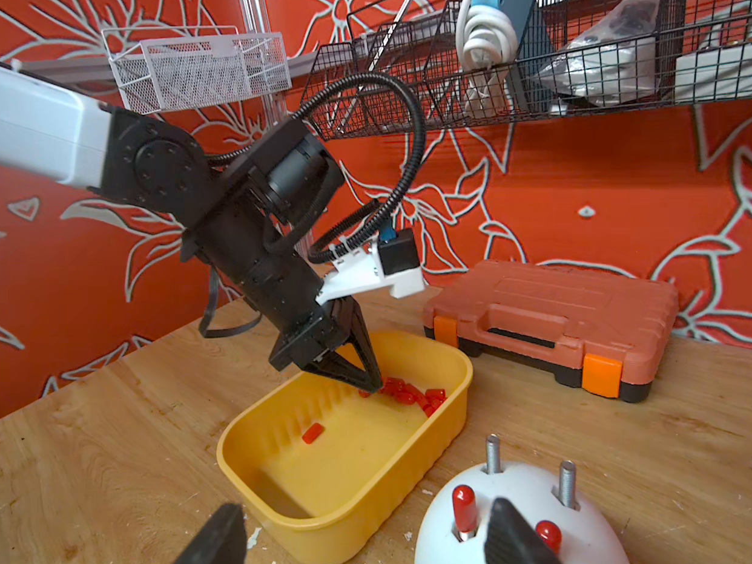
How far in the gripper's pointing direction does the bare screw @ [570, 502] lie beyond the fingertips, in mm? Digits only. 84
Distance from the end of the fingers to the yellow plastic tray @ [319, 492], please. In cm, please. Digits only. 32.5
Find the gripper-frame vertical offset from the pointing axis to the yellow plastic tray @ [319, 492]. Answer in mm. 248 down
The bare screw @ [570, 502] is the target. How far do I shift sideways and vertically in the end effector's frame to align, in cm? 10.7 right / 10.1 down
